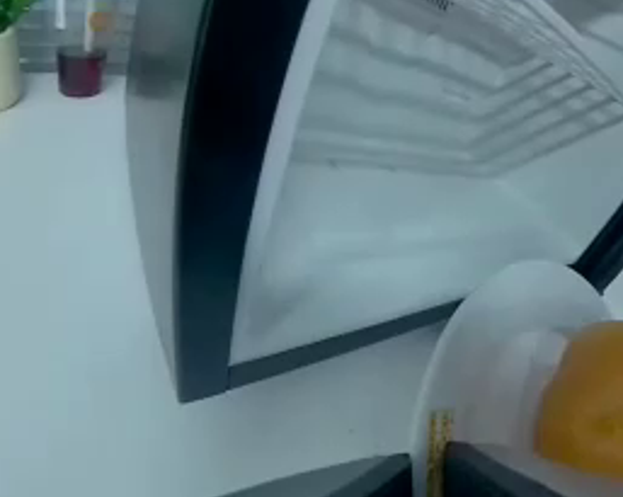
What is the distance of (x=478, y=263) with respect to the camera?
25.7cm

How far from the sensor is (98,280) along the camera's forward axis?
0.771ft

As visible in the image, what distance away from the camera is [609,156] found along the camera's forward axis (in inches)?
11.22

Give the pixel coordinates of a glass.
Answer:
(86, 59)

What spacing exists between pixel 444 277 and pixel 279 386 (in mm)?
124

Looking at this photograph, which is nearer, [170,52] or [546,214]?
[170,52]

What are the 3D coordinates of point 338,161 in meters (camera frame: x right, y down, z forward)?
(0.021, -0.076, 0.318)

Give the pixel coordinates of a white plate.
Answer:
(486, 335)

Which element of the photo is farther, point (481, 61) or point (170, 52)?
point (481, 61)

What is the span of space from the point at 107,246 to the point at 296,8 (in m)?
0.233

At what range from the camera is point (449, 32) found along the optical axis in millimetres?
319

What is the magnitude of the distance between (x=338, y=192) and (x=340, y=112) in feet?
0.371

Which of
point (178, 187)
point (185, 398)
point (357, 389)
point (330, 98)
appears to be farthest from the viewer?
point (330, 98)

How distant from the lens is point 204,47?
0.251 ft

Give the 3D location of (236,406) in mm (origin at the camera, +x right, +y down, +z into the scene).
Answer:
(-43, 82, 191)

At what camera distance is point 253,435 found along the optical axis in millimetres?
180

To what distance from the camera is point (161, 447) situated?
0.548ft

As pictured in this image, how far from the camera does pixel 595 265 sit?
0.323m

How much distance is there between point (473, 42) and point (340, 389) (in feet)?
1.190
